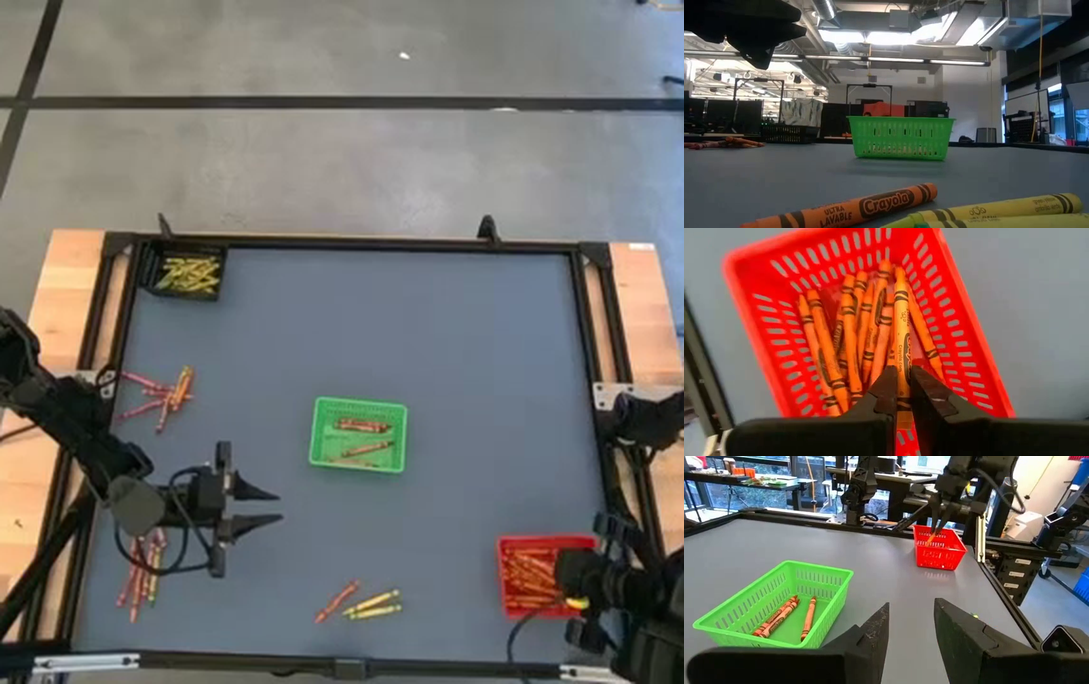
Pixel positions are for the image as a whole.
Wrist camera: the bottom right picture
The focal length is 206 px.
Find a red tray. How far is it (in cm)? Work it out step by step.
Position in the image: (940, 551)
Endpoints: (914, 545), (966, 551)
Apparent size = sqrt((966 - 914)^2 + (551 - 545)^2) = 52 px
Actual size: about 11.1 cm
Distance = focal length * actual size / apparent size = 206 * 11.1 / 52 = 44.0 cm
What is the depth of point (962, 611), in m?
0.084
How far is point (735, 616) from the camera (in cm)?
22.3
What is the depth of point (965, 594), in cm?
39.0
